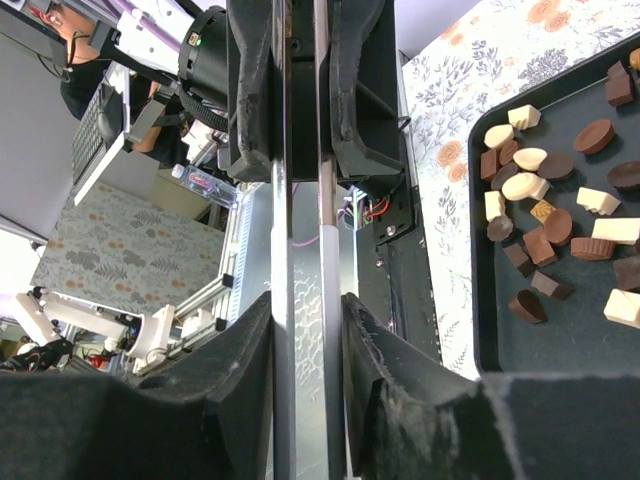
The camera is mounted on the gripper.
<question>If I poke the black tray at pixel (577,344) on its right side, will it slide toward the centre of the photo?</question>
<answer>yes</answer>
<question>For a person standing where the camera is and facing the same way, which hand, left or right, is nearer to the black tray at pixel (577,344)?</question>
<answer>right</answer>
